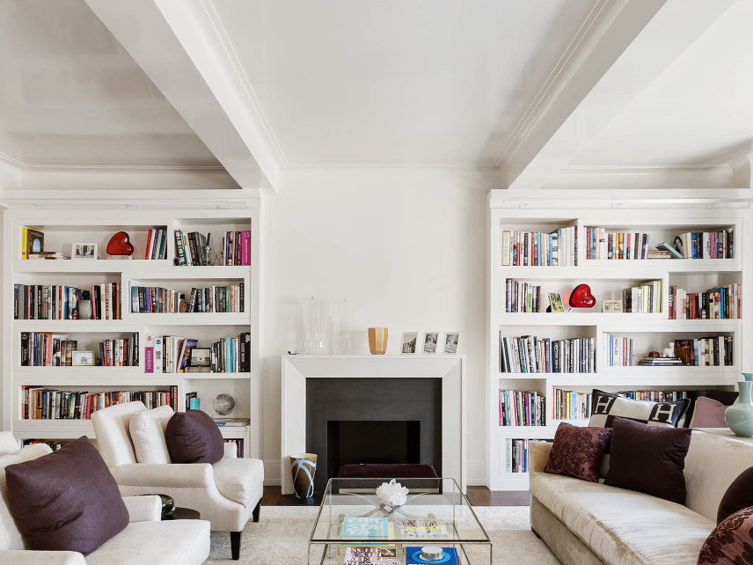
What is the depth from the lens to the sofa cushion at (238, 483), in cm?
332.4
